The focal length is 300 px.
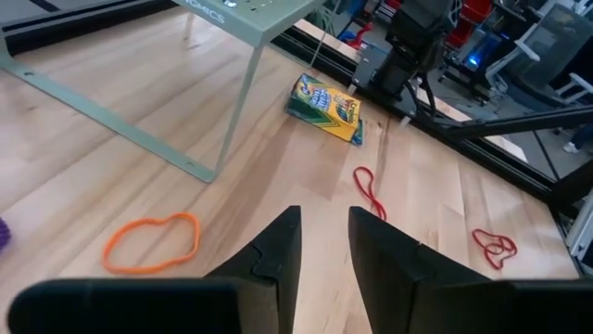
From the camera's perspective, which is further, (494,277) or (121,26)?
(121,26)

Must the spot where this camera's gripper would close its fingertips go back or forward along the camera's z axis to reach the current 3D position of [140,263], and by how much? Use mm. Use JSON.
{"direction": "forward", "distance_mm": 101}

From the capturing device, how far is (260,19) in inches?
7.43

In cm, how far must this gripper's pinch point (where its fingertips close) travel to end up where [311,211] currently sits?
19.7

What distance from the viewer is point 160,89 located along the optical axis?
0.335m

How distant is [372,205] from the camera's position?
13.67 inches

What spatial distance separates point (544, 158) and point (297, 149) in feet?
11.860

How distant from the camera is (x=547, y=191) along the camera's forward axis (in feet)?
1.735

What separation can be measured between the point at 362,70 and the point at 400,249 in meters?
0.511

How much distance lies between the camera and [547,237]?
460 mm

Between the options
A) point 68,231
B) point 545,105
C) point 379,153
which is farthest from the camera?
point 545,105

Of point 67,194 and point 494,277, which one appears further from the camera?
point 494,277

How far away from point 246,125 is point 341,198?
0.138 meters

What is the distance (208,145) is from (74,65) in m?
0.163

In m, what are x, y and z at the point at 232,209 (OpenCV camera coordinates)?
(-0.060, 0.036, 0.270)

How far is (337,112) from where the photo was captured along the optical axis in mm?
408

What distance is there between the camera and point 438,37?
1.417 ft

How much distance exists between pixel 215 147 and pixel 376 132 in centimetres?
25.7

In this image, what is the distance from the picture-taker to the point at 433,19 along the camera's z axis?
41.7cm

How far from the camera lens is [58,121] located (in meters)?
0.259

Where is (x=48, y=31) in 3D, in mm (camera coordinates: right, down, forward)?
(-259, -143, 307)

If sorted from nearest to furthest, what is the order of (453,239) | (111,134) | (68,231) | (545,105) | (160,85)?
(68,231)
(111,134)
(160,85)
(453,239)
(545,105)

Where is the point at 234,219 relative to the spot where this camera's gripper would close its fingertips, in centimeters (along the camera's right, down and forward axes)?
(-6.7, 2.5, 15.5)

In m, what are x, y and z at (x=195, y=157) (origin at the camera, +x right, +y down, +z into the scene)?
(-0.101, -0.012, 0.292)

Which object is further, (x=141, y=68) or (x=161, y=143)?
(x=141, y=68)

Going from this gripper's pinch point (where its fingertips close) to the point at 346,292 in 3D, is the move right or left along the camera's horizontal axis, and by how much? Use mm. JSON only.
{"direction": "right", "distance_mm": 31}

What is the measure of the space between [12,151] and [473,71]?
376.9 centimetres
